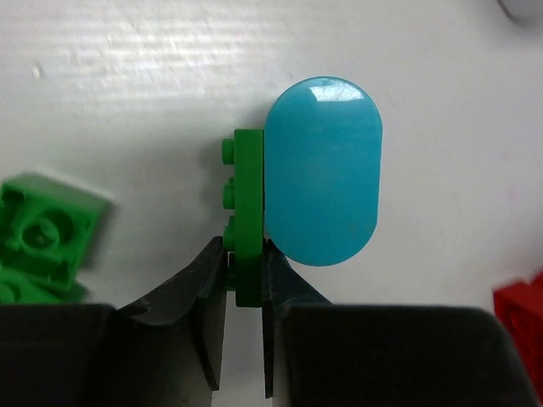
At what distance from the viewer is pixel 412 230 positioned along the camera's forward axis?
0.184m

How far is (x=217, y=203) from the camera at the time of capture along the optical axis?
15.6 cm

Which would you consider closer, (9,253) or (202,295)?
(202,295)

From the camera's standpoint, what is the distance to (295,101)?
11.2cm

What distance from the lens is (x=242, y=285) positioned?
126mm

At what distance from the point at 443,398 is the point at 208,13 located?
0.147m

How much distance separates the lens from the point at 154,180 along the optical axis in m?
0.147

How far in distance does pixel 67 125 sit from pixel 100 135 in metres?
0.012

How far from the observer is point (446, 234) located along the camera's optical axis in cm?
19.0

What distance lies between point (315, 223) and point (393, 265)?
86mm

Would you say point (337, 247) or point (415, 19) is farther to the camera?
point (415, 19)

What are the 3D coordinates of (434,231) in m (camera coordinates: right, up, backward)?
(0.086, -0.015, -0.187)

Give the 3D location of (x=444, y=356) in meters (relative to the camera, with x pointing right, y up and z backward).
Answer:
(0.015, -0.013, -0.031)

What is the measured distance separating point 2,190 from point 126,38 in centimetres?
7.1

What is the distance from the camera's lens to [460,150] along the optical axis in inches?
7.09

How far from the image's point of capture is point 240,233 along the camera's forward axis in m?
0.122

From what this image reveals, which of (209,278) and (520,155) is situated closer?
(209,278)
